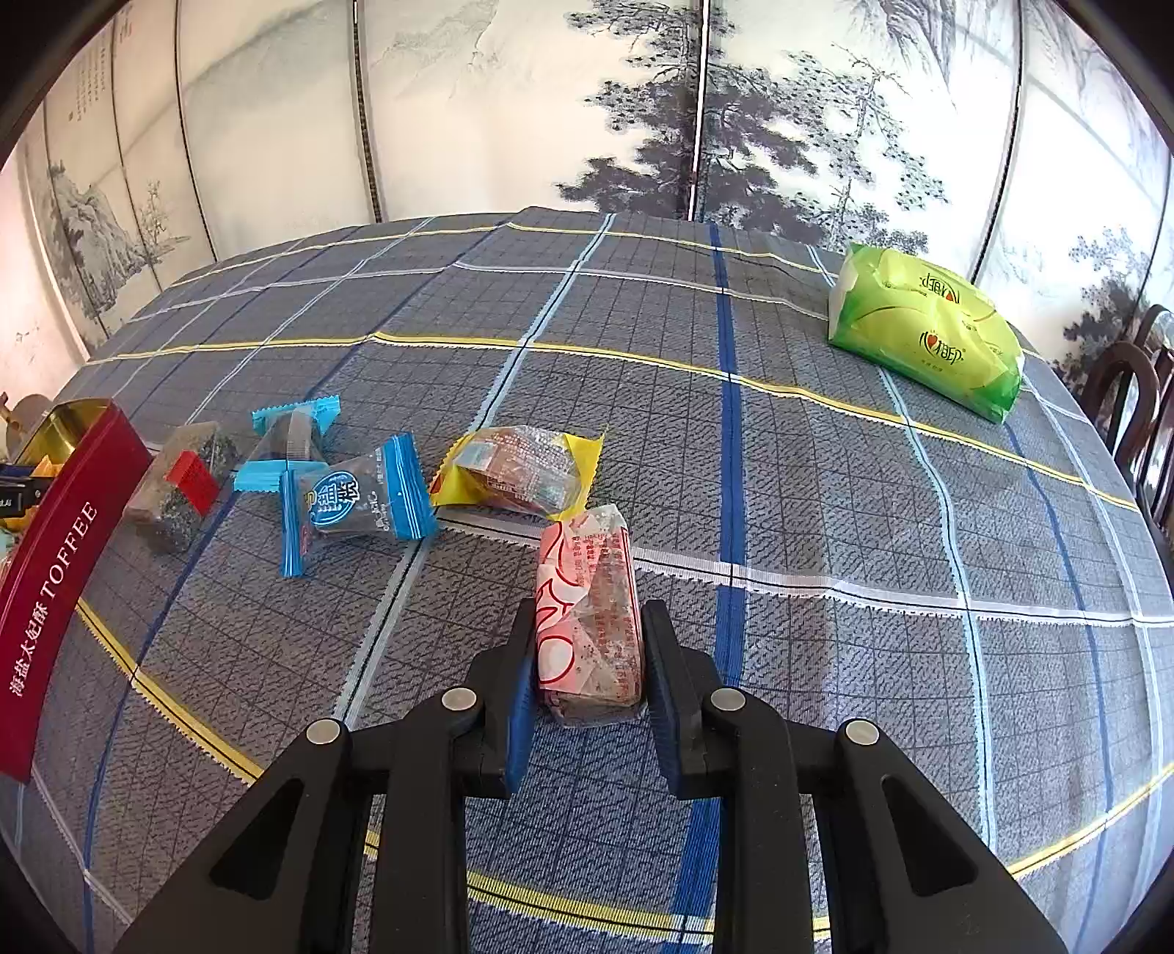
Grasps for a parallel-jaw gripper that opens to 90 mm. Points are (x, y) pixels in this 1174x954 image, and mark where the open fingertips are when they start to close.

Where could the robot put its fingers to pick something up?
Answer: [[355, 595], [362, 446]]

